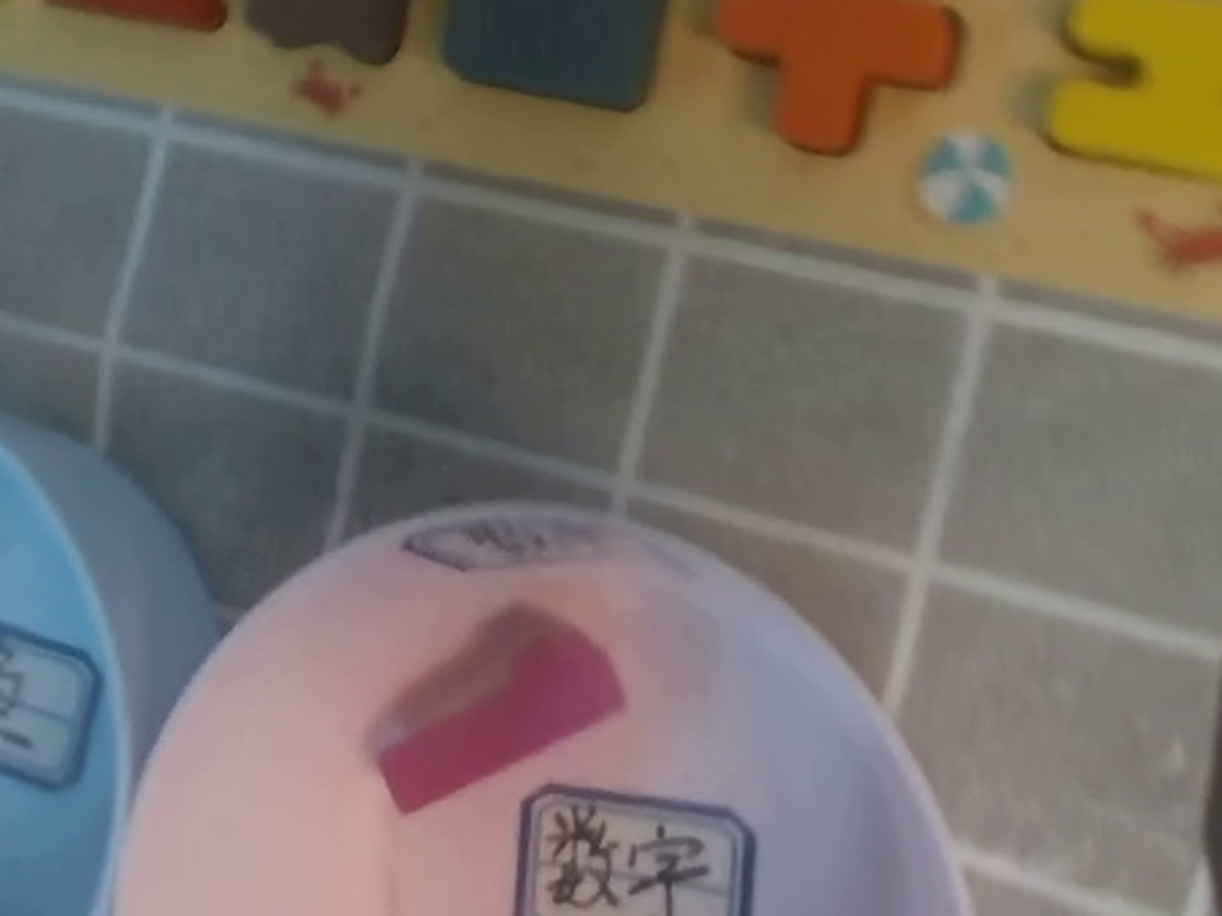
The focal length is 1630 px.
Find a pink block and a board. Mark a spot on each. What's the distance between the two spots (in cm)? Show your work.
Pink block: at (497, 703), depth ≈ 25.9 cm
Board: at (676, 191), depth ≈ 25.5 cm
Gap in the image plane ≈ 8.5 cm
Depth gap = 25.9 - 25.5 = 0.4 cm
Distance = √(gap in the image plane² + depth gap²) = √(8.5² + 0.4²) = 8.5 cm
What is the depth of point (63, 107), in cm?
29.2
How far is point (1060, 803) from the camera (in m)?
0.234
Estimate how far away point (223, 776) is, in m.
0.243
